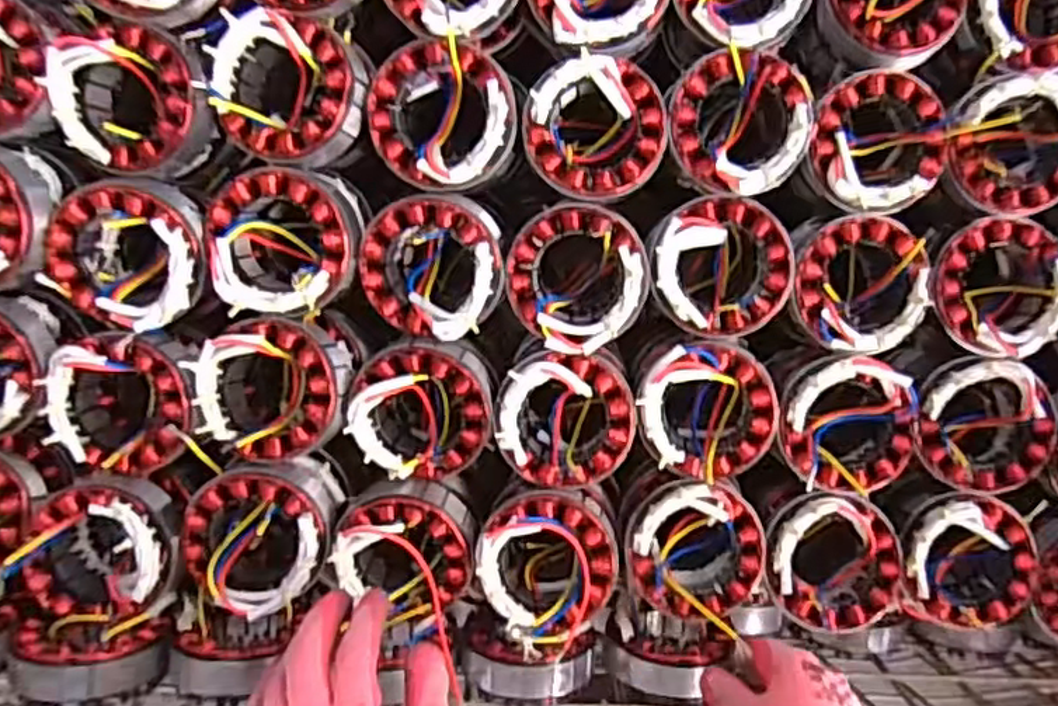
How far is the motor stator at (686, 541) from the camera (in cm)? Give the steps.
Edge pixels: (624, 550), (766, 550)
True size ≈ 9.1 cm
Size in pixels = 766 - 624 = 142 px
Focal length ≈ 840 px
Depth = focal length · true size / size in pixels = 840 · 9.1 / 142 = 53.8 cm
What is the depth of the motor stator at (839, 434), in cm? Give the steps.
Edge pixels: (858, 355), (859, 495)
True size ≈ 8.9 cm
Size in pixels = √((859 - 858)² + (495 - 355)²) = 140 px
Depth = focal length · true size / size in pixels = 840 · 8.9 / 140 = 53.4 cm
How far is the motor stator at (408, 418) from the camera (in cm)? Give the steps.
Edge pixels: (345, 409), (493, 409)
True size ≈ 9.3 cm
Size in pixels = 493 - 345 = 148 px
Depth = focal length · true size / size in pixels = 840 · 9.3 / 148 = 52.8 cm
